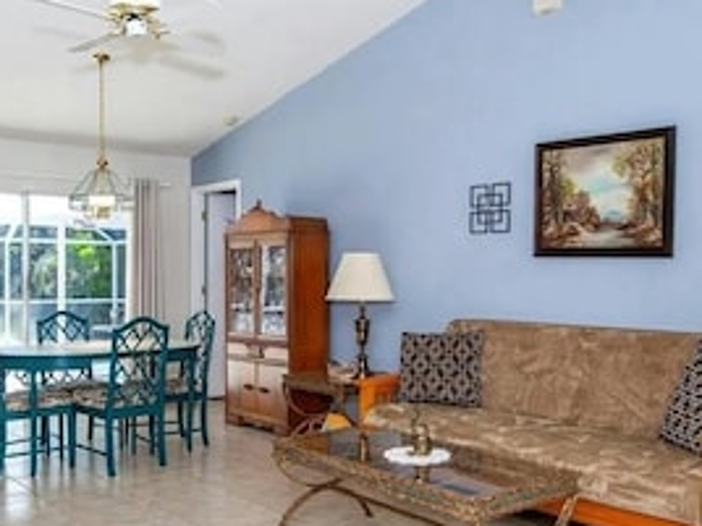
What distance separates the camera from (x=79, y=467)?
4969mm

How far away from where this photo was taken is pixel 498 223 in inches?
196

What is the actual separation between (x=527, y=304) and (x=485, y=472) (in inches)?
67.8

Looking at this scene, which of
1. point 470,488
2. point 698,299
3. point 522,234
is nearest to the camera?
point 470,488

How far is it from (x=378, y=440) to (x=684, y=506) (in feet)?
4.21

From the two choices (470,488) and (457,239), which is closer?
(470,488)

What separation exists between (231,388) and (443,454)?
10.8ft

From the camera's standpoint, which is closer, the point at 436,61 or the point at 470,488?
the point at 470,488

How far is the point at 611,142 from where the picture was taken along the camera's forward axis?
14.5 feet

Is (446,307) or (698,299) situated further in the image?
(446,307)

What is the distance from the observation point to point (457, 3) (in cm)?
520

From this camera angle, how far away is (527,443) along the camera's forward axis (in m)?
3.80

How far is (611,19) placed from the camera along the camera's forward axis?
14.5ft

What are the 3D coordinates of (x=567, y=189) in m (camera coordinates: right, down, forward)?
(1.18, -0.41, 4.59)

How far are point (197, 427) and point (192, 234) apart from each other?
7.04 feet

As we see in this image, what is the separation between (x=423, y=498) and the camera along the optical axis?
9.80 ft

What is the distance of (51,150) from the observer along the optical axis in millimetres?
6864

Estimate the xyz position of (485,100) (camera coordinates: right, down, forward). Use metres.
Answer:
(0.81, -1.00, 5.06)

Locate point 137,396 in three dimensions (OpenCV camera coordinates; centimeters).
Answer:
(-138, 86, 509)

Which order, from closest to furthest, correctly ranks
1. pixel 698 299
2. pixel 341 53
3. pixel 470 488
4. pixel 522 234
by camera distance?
1. pixel 470 488
2. pixel 698 299
3. pixel 522 234
4. pixel 341 53

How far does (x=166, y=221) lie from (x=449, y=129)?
3.38m

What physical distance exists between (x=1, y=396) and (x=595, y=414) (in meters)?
3.40

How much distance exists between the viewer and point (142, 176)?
7436 millimetres
